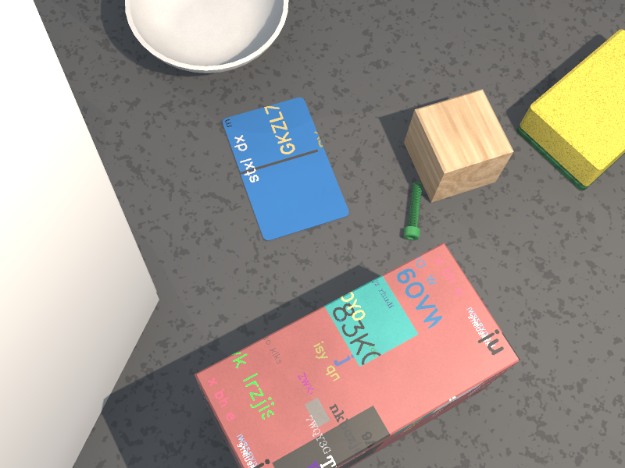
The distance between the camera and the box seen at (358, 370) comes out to 37.3 centimeters.
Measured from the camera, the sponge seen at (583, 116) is 48.7 centimeters away.
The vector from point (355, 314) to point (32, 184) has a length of 17.3 centimeters.
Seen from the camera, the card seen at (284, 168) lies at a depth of 50.0 centimeters.
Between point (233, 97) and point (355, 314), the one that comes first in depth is point (355, 314).
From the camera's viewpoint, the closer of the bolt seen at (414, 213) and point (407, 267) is point (407, 267).
